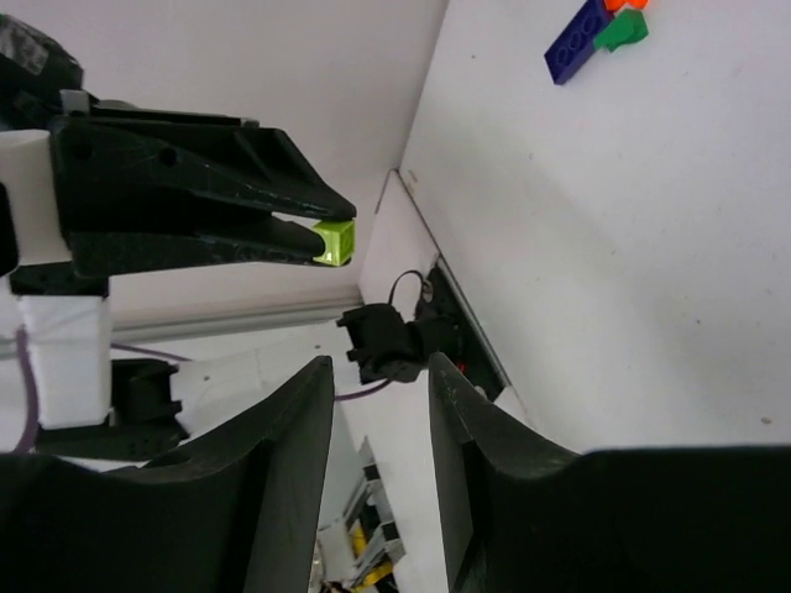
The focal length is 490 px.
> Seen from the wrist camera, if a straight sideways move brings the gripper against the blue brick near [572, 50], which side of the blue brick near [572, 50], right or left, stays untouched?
Right
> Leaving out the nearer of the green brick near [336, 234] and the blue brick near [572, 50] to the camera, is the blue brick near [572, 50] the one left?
Yes
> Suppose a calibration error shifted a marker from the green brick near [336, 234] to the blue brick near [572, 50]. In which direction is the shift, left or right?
Right
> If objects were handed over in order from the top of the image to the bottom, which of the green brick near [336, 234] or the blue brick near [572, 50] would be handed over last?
The green brick
